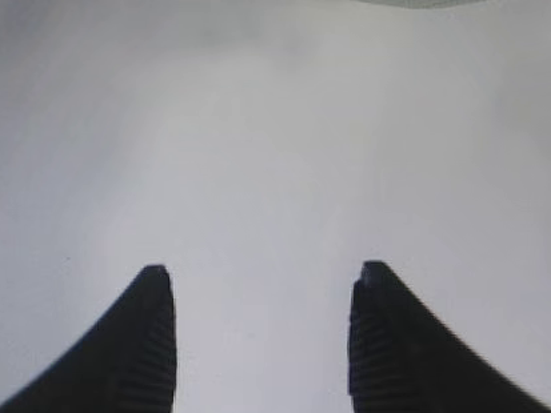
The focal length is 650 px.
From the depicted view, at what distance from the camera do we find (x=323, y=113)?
30.6 cm

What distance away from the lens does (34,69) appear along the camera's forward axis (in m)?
0.285

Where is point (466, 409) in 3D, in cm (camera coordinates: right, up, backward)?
(2.1, -2.2, -7.6)

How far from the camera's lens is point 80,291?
29.6cm

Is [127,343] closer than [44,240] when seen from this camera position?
Yes

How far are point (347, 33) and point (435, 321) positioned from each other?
0.753 feet

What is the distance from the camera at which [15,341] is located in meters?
0.293

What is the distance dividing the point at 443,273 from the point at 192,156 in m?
0.133

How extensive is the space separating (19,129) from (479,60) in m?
0.218

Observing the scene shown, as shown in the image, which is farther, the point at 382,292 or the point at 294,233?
the point at 294,233

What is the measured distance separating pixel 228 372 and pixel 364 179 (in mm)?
110

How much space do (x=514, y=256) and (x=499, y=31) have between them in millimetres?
111

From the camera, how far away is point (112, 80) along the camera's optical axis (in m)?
0.291

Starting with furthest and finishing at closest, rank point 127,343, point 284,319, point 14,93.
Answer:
point 284,319
point 14,93
point 127,343

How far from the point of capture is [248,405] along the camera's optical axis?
0.313 meters

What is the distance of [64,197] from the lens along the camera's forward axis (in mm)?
291

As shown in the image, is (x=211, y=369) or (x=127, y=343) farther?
(x=211, y=369)

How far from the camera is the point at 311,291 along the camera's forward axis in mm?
312

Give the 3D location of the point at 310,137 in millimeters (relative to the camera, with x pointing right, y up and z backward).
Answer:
(16, 32, -306)

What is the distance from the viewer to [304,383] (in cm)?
31.6

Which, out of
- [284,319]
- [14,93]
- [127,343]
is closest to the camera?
[127,343]

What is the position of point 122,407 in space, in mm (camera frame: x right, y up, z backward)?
(-19, -24, -82)

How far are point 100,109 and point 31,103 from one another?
0.030 m
